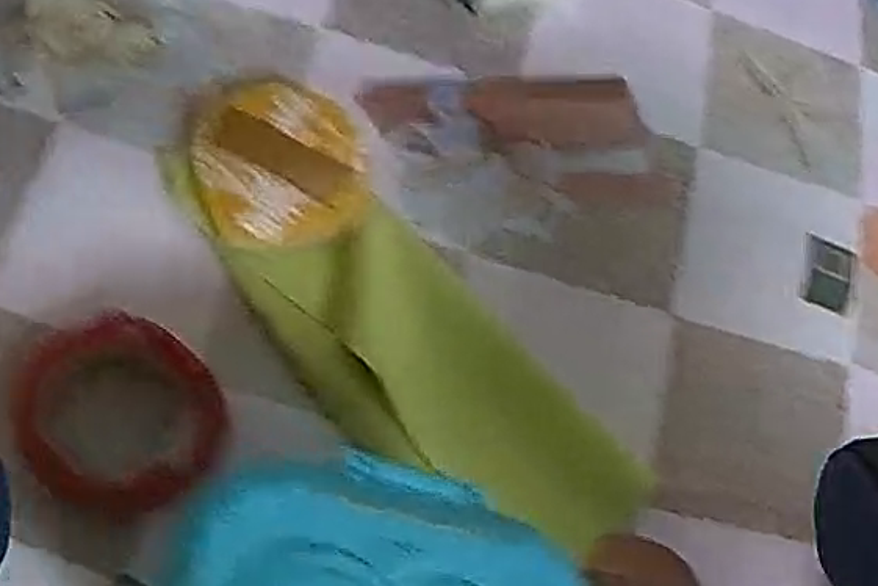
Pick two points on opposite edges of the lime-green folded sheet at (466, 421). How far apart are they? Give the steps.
Actual size ≈ 11.8 cm
Endpoints: (298, 250), (589, 546)
Size in the image = √((589 - 298)² + (546 - 250)²) = 415 px
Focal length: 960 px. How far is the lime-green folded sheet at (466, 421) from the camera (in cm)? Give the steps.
Depth = focal length · actual size / size in the image = 960 · 11.8 / 415 = 27.3 cm
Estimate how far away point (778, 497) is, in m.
0.265
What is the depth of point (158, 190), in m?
0.282
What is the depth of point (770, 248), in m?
0.303
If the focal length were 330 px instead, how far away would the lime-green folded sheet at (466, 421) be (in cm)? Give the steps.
Depth = focal length · actual size / size in the image = 330 · 11.8 / 415 = 9.4 cm
